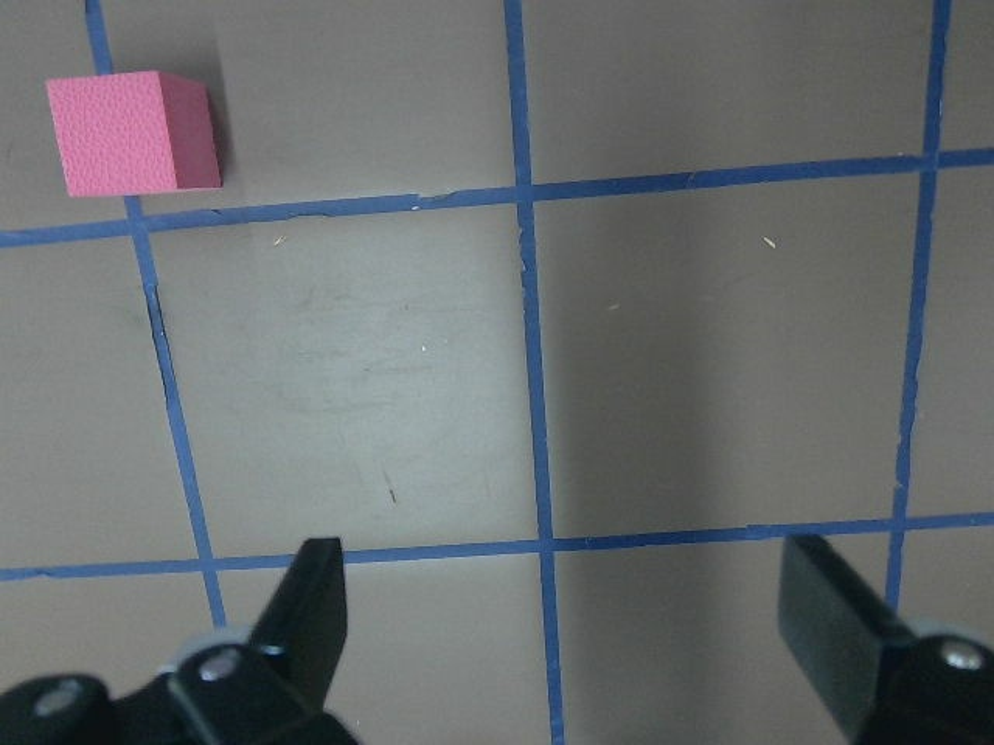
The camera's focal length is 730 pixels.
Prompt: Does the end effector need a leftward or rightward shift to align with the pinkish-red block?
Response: Left

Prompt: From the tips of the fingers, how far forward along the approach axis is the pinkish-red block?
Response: Approximately 233mm

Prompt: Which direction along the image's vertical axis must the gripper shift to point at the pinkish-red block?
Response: Up

